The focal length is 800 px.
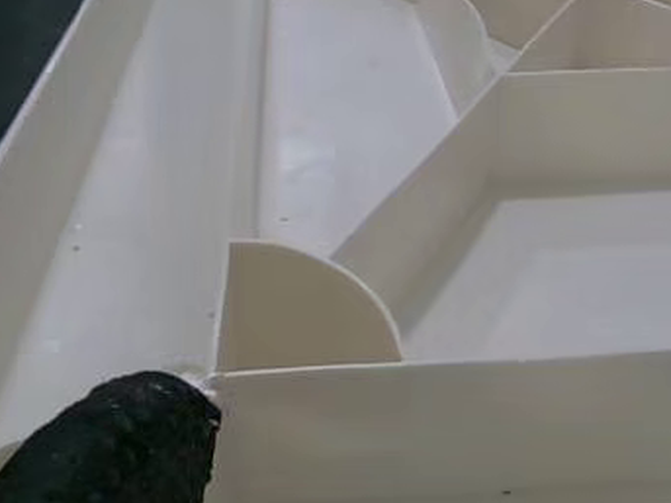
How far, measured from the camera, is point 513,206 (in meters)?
0.219

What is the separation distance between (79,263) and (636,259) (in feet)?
0.454

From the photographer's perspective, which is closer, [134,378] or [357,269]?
[134,378]

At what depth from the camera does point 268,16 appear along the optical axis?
13.03 inches

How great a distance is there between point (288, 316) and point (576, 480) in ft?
0.190

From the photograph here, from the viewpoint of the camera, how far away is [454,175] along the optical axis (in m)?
0.204

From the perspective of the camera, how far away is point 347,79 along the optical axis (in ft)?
0.926

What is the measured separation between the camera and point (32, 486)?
0.227ft

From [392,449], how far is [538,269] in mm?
83

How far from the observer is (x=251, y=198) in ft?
0.716

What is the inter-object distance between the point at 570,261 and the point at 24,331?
0.128 m

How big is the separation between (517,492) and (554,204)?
0.105m

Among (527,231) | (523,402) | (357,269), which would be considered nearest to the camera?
(523,402)

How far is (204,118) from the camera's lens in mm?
257

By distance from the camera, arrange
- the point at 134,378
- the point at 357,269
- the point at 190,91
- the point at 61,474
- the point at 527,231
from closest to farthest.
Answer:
the point at 61,474 → the point at 134,378 → the point at 357,269 → the point at 527,231 → the point at 190,91

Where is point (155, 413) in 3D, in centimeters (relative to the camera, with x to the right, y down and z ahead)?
(-1.9, 1.8, 8.7)

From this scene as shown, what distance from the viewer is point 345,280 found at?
0.134m

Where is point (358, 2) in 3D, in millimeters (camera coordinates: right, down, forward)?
(10, -103, 346)

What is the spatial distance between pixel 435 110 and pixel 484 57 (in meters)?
0.024

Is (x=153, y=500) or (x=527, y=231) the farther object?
(x=527, y=231)

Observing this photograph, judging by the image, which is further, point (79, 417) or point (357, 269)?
point (357, 269)

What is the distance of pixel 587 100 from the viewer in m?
0.217

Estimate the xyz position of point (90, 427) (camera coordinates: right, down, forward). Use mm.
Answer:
(-24, 17, 78)
